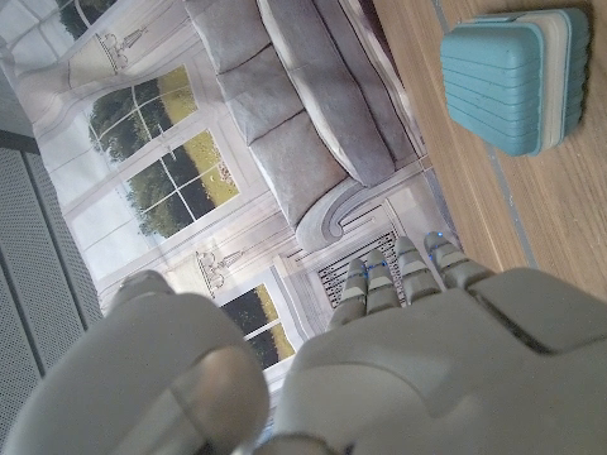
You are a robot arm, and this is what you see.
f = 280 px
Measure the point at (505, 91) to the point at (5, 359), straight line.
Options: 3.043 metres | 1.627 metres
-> 1.627 metres
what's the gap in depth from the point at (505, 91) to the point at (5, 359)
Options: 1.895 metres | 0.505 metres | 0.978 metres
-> 0.978 metres
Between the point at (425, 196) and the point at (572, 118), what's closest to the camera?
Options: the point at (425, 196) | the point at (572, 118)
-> the point at (572, 118)
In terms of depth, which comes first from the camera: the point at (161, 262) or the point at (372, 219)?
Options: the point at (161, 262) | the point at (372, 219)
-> the point at (372, 219)
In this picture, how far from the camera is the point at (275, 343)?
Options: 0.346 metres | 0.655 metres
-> 0.655 metres
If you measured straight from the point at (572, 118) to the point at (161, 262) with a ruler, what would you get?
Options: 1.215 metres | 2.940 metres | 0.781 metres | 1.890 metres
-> 0.781 metres
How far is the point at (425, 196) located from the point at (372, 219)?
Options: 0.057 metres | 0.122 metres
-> 0.122 metres
